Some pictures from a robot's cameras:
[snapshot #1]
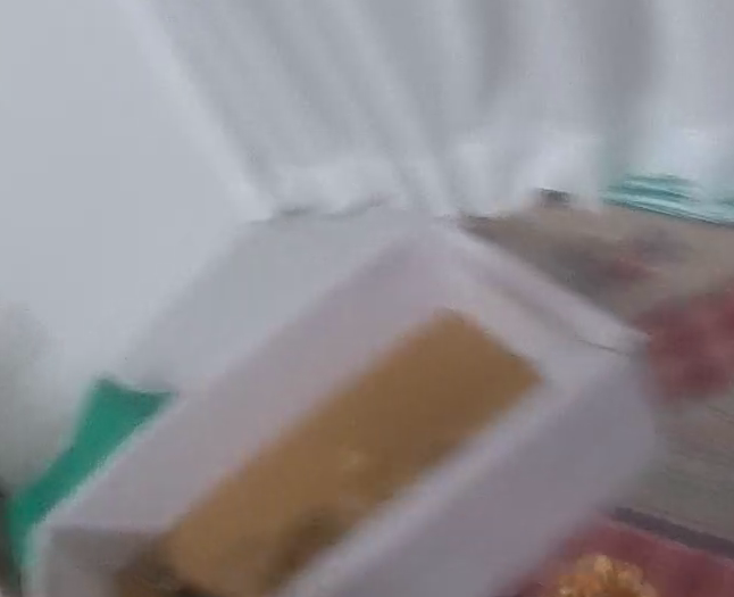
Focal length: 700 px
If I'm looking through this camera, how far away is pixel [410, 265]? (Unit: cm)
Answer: 64.7 cm
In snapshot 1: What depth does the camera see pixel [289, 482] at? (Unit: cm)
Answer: 60.0 cm
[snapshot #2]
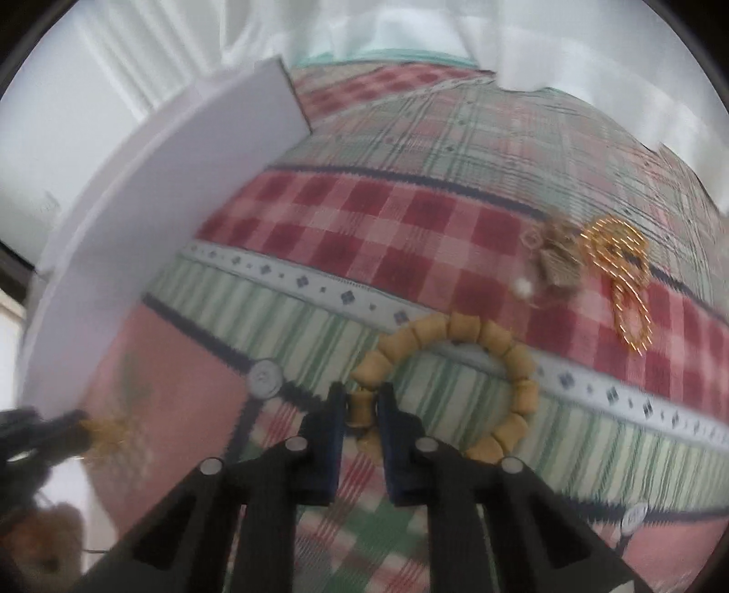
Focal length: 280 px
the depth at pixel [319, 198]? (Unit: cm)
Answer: 20.1 cm
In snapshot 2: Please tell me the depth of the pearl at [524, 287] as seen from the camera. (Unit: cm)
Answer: 13.5 cm
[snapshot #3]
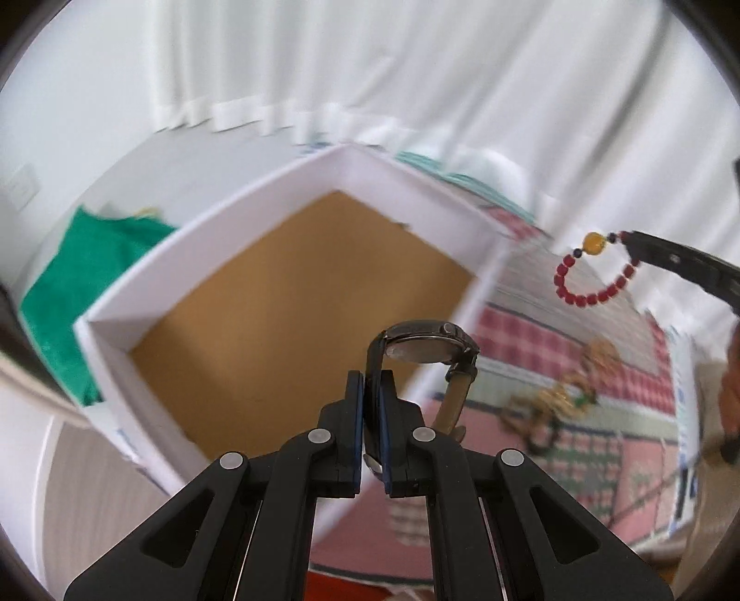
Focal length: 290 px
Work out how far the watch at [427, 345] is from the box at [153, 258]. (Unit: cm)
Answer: 30.0 cm
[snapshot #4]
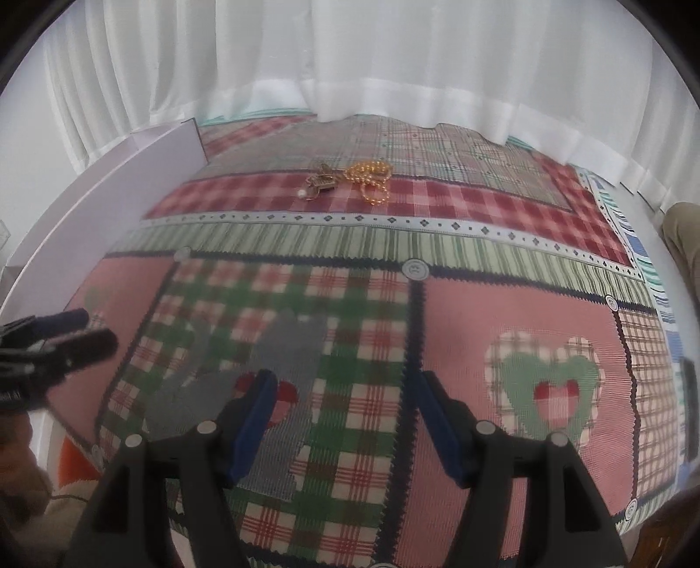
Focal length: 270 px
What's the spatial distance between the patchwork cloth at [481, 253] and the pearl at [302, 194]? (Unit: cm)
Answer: 20.8 cm
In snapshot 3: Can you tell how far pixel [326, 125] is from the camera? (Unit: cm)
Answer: 54.3 cm
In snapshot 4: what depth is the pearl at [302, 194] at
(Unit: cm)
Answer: 29.4 cm
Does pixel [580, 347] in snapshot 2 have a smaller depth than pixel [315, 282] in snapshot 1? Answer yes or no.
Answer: Yes
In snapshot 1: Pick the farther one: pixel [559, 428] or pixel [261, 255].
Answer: Pixel [261, 255]
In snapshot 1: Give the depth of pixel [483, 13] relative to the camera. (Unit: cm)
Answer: 63.1 cm
